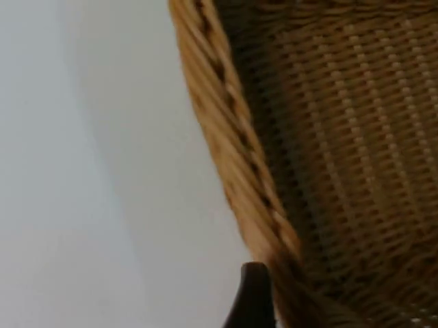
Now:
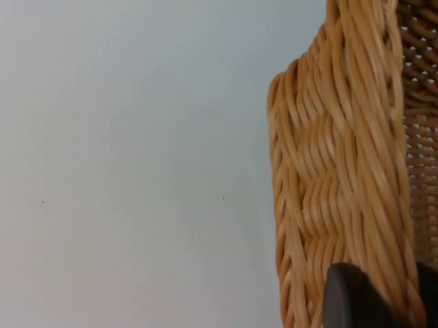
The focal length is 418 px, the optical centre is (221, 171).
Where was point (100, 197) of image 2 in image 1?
[24, 93]
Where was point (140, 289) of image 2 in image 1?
[110, 221]
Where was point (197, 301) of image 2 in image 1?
[201, 228]
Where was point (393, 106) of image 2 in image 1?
moved
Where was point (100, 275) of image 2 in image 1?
[43, 207]
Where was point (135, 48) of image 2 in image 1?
out of view
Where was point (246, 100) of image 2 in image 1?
out of view
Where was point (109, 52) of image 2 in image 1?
out of view
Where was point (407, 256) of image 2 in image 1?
moved
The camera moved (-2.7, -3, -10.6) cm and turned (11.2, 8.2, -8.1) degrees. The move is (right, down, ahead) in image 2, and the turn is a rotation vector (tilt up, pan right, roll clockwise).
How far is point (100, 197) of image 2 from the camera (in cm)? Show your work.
Same point in image 1: (24, 93)
Lens distortion: small
Corrected for the turn = (24, 93) rotated by (-11.2, -8.2, 8.1) degrees = (-40, 140)
Disparity in x = -40 - 100 = -140 px
Pixels from centre = -40 - 221 = -261 px
Depth = (focal length × move right - pixels from centre × move ahead) / disparity = (418 × (-2.7) - (-261) × (-10.6)) / (-140) = (-1128.6 - 2766.6) / (-140) = -3895.2 / (-140) = 27.8 cm
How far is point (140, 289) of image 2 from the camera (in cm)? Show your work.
Same point in image 1: (110, 221)
Lens distortion: small
Corrected for the turn = (110, 221) rotated by (-11.2, -8.2, 8.1) degrees = (24, 289)
Disparity in x = 24 - 140 = -116 px
Pixels from centre = 24 - 221 = -197 px
Depth = (focal length × move right - pixels from centre × move ahead) / disparity = (418 × (-2.7) - (-197) × (-10.6)) / (-116) = (-1128.6 - 2088.2) / (-116) = -3216.8 / (-116) = 27.7 cm
